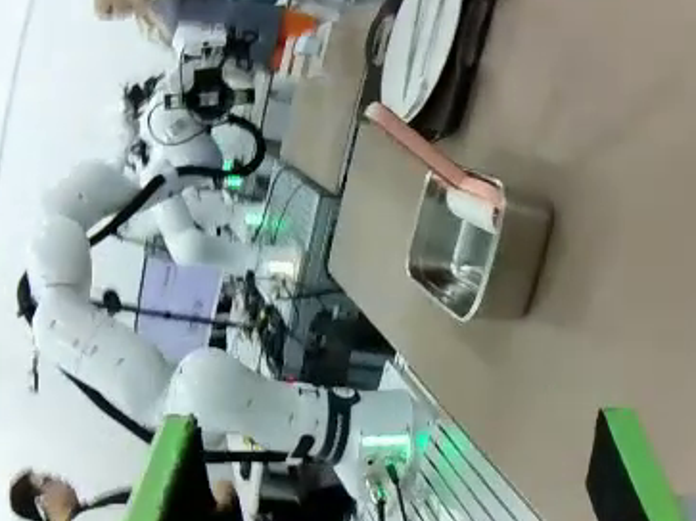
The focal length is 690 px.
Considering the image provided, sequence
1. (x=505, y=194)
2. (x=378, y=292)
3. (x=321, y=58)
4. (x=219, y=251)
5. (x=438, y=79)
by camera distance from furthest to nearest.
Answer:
(x=321, y=58), (x=219, y=251), (x=378, y=292), (x=438, y=79), (x=505, y=194)

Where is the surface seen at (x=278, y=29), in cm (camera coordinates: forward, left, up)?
(312.0, 33.4, 107.2)

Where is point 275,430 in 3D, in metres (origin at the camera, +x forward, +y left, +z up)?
(1.028, 0.112, -0.255)

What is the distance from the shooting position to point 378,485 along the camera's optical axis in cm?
107.1

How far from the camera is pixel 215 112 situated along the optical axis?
1191 millimetres

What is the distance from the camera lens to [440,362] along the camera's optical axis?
741mm

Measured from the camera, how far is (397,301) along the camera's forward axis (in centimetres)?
89.3

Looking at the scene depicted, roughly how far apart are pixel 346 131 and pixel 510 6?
4.322 ft

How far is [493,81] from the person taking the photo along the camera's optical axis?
2.416 feet

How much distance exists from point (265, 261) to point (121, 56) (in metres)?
3.129

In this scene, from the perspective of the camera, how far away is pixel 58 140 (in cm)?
469.2

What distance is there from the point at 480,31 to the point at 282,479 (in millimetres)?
1804

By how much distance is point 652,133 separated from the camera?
1.536ft

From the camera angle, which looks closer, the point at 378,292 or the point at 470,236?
the point at 470,236

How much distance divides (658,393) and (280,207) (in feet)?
7.751

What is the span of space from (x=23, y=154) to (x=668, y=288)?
498.6 cm

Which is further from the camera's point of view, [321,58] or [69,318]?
[321,58]

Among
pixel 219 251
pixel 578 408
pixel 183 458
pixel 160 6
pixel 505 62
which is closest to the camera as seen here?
pixel 183 458

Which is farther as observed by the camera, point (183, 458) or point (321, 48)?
point (321, 48)

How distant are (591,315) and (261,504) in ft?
6.259

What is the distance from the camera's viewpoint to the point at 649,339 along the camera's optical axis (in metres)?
0.441

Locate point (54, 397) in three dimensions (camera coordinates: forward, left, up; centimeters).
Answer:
(495.7, 225.8, -104.5)

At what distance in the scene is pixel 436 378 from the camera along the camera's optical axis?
74.9cm
